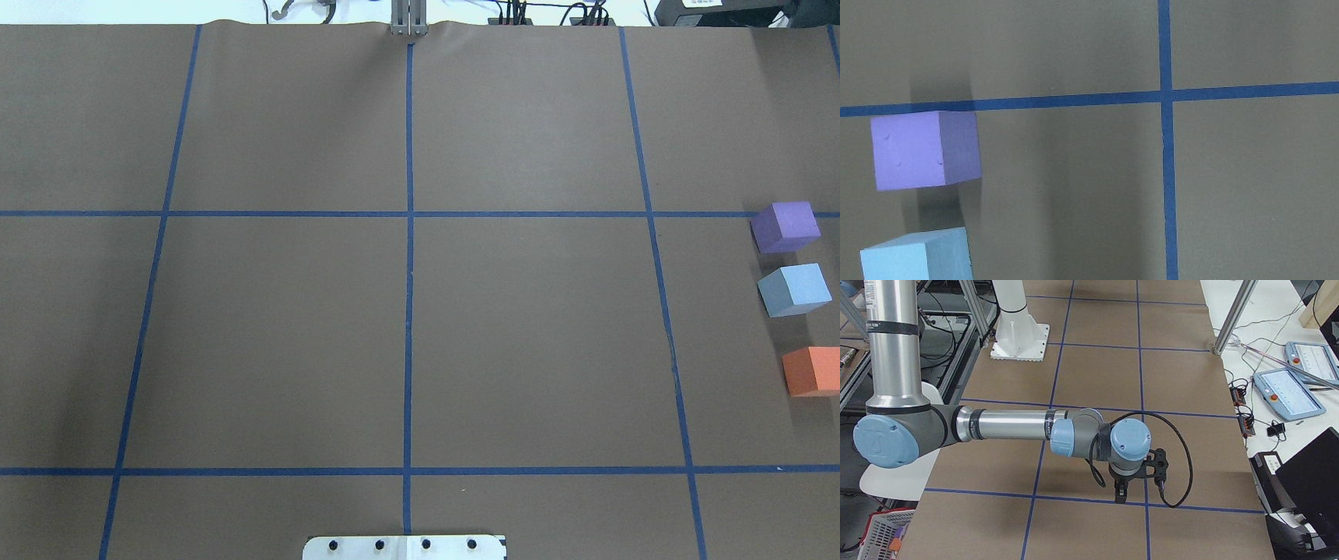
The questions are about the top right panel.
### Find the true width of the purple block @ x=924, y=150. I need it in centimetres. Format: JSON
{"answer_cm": 6.0}

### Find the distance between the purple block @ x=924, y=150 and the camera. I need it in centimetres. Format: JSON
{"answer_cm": 33.5}

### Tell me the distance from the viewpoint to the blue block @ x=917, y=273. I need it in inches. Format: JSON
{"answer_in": 13.1}

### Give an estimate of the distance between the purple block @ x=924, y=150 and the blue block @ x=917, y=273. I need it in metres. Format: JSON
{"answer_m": 0.099}

